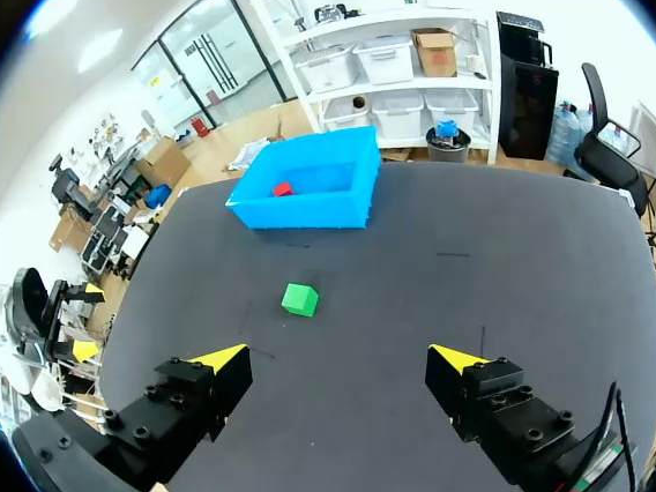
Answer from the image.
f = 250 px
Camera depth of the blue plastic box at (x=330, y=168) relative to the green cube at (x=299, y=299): farther.
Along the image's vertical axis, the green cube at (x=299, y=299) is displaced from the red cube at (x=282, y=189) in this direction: down.
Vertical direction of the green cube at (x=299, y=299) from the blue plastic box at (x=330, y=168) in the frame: down
